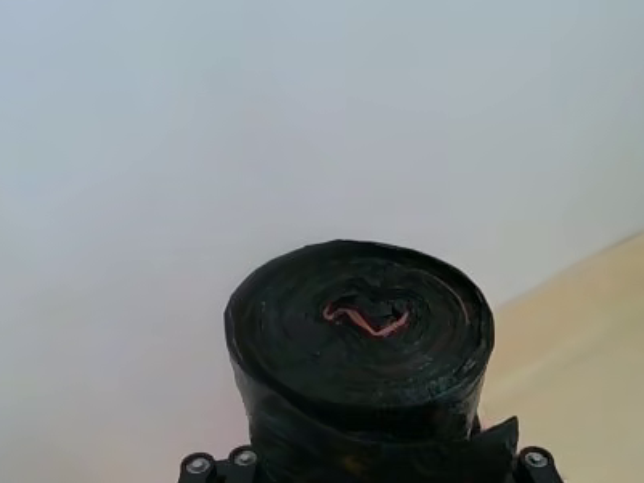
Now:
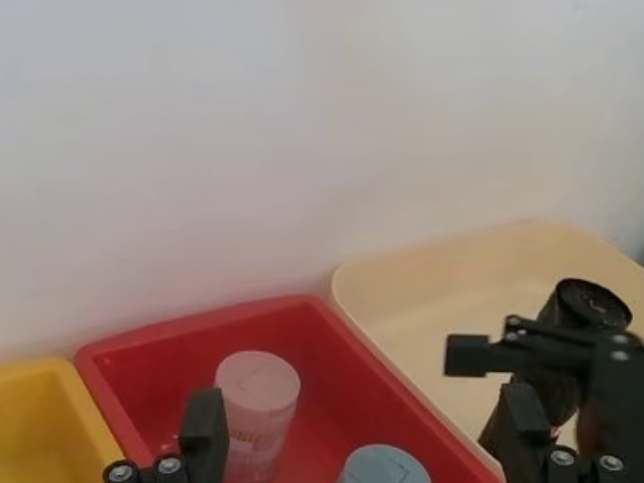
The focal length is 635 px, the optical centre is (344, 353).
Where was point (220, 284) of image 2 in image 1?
hidden
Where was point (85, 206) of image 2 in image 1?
[168, 373]
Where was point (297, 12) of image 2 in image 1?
[322, 130]
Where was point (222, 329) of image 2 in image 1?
hidden
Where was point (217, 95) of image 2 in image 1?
[265, 233]
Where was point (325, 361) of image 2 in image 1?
hidden
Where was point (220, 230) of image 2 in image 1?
hidden
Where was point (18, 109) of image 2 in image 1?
[87, 315]
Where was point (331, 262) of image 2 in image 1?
hidden
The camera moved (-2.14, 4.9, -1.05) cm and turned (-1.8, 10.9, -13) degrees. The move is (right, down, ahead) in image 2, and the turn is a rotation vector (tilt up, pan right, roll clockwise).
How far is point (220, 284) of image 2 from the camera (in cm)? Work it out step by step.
In image 1: hidden, so can't triangulate
Depth ≈ 43.4 cm
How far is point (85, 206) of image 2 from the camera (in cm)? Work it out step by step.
In image 1: (168, 373)
Lens distortion: small
With the camera's turn undone = (168, 373) rotated by (1.8, -10.9, 13) degrees = (32, 296)
Shift in y = 296 - 206 = 90 px
Pixels from centre = 296 - 353 = -57 px
Depth = (focal length · move down - pixels from centre · move ahead) / shift = (635 · 4.9 - (-57) · (-1.05)) / 90 = (3111.5 - 59.85) / 90 = 3051.65 / 90 = 33.9 cm
